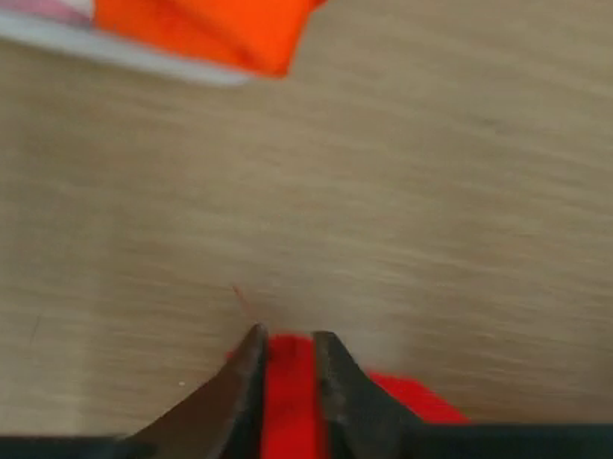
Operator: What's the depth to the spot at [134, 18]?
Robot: 0.285 m.
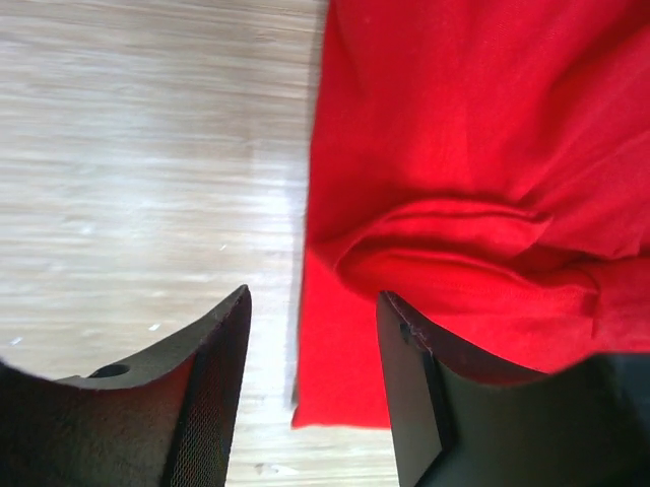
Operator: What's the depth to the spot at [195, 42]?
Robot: 0.159 m.
